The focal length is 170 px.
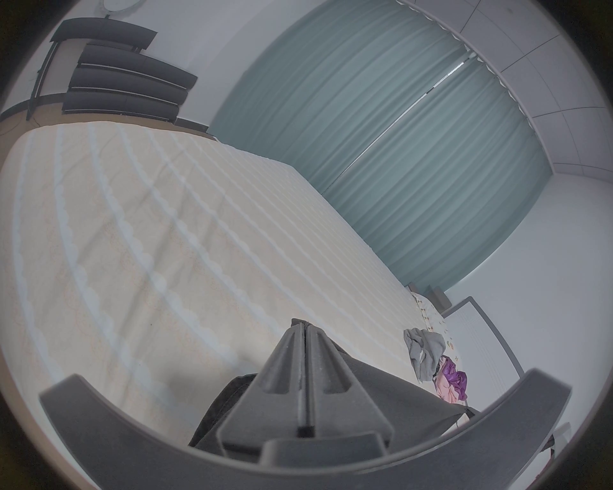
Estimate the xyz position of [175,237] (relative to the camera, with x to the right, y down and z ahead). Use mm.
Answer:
(-183, -10, 196)

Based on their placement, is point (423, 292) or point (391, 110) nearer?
point (391, 110)

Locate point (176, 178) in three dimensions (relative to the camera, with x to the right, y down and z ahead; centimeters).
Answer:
(-25.6, -13.2, 26.3)

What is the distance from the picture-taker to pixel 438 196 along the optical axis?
4.051 ft

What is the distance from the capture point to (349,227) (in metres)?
1.187

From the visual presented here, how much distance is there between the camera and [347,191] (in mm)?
1466

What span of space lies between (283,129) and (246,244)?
158.1 centimetres

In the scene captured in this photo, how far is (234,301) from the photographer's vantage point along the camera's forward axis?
20.7cm

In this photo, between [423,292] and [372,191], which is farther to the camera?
[423,292]

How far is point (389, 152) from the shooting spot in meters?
1.250

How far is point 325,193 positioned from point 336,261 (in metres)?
1.122

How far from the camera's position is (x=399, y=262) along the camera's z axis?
5.082ft

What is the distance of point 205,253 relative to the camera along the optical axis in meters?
0.219

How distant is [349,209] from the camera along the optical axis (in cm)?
151.4

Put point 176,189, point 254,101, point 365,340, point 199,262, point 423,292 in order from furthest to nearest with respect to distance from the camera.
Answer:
point 423,292
point 254,101
point 365,340
point 176,189
point 199,262

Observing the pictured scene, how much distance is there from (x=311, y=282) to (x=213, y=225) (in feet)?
0.768

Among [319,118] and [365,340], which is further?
[319,118]

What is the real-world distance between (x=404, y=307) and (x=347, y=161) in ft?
4.111

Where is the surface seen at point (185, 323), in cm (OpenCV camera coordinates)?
(-13.0, 8.5, 14.4)

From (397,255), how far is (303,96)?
5.890 feet

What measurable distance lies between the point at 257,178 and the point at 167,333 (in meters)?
0.544

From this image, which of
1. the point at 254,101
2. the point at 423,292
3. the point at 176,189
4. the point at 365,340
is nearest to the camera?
the point at 176,189

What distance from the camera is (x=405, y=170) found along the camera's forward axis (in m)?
1.259
